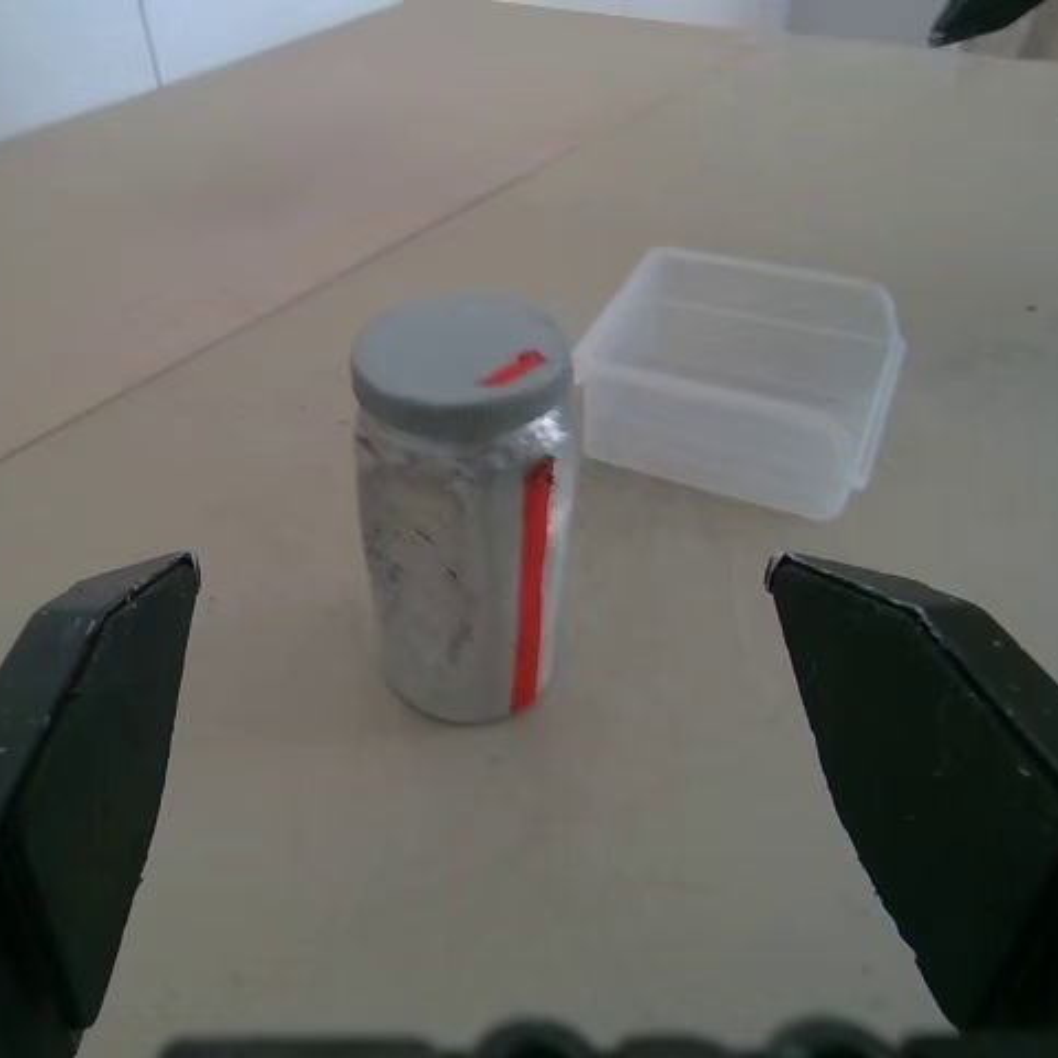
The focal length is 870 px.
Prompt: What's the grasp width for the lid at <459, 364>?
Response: 0.049 m.

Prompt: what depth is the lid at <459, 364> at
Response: 0.194 m.

